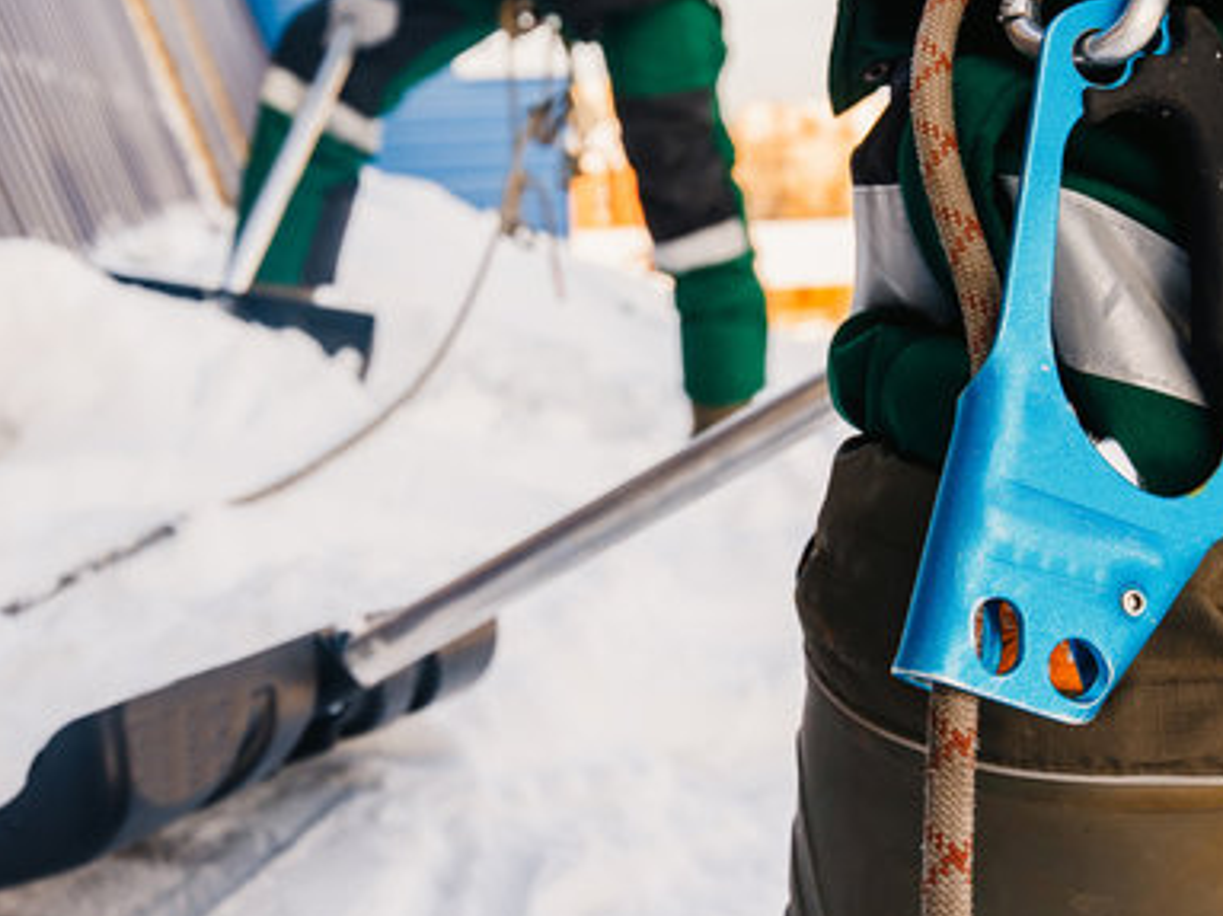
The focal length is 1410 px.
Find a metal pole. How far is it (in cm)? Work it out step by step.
Location: (582, 534)
Edge pixels: (352, 668), (825, 394)
Apparent size = √((825 - 352)² + (668 - 394)²) = 547 px
Actual size ≈ 26.9 cm
Depth = focal length · actual size / apparent size = 1410 · 26.9 / 547 = 69.3 cm
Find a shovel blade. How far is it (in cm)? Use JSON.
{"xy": [145, 770], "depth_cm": 67.9}
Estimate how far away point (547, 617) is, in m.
1.02
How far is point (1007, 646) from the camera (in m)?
0.39
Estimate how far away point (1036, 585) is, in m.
0.38
